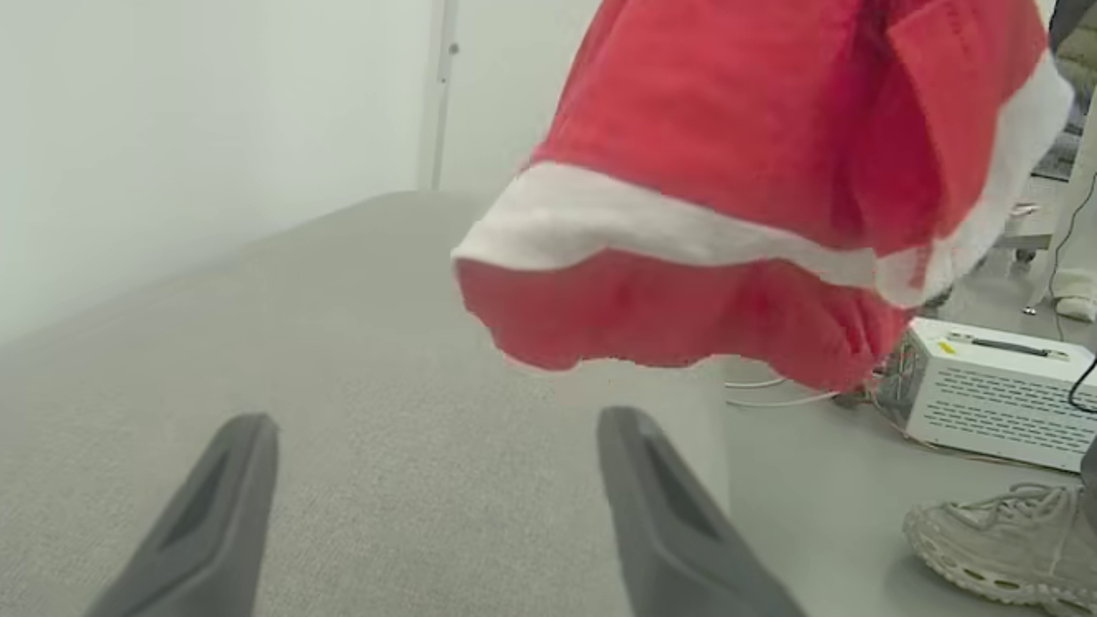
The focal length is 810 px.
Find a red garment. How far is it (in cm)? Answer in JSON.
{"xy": [761, 193], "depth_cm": 20.3}
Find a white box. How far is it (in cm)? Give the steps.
Position in the image: (974, 383)
Opposite edges: (980, 453), (1004, 332)
Size in the image = sqrt((1004 - 980)^2 + (453 - 332)^2) = 123 px
Real size ≈ 19.9 cm
Depth = focal length * real size / size in the image = 810 * 19.9 / 123 = 131.0 cm
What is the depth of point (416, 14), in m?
1.546
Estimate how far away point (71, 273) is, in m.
0.833
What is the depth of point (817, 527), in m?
1.097
